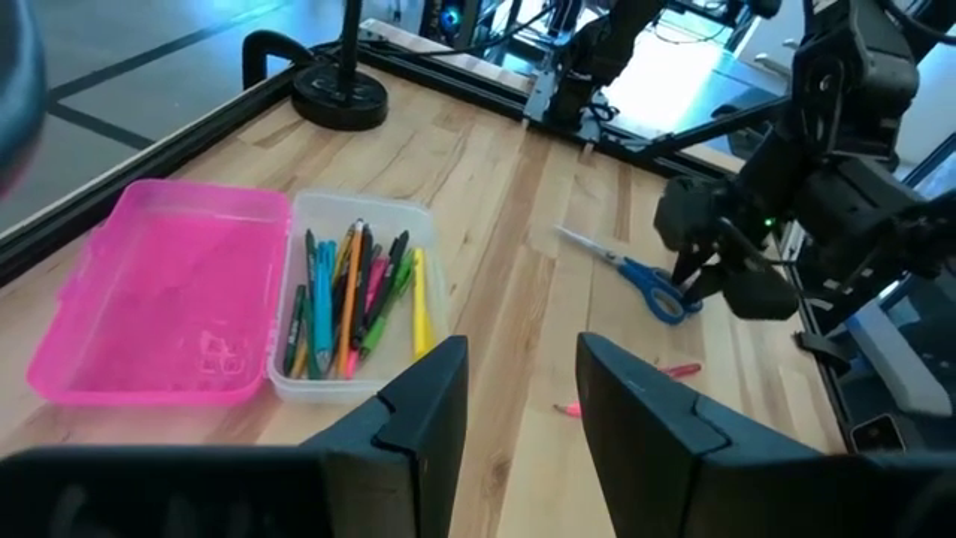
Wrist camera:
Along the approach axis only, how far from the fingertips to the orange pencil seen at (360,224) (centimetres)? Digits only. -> 36.7
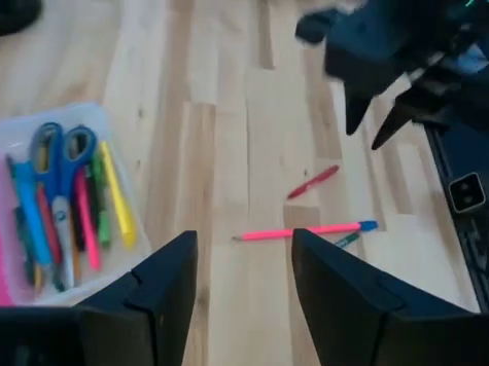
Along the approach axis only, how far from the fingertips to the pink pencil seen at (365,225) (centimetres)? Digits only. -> 27.6
